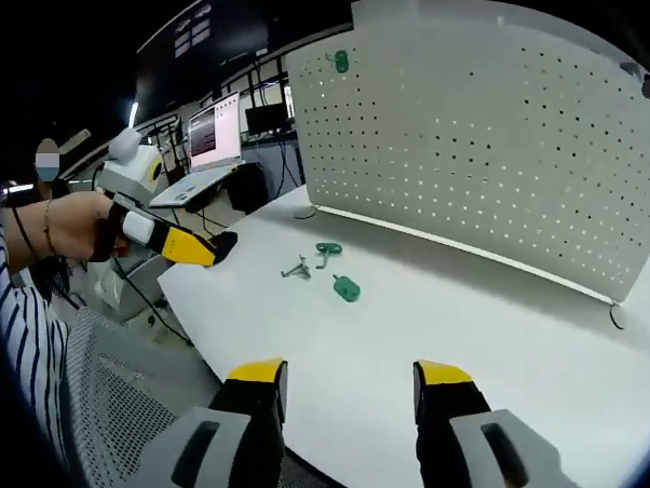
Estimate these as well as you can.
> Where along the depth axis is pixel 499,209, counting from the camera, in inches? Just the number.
10.3
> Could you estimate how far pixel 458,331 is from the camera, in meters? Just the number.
0.218
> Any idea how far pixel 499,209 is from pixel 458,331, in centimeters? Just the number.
19.1
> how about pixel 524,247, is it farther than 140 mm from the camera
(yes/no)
Yes
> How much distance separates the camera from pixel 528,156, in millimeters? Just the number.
193
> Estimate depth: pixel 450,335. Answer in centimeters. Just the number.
21.7
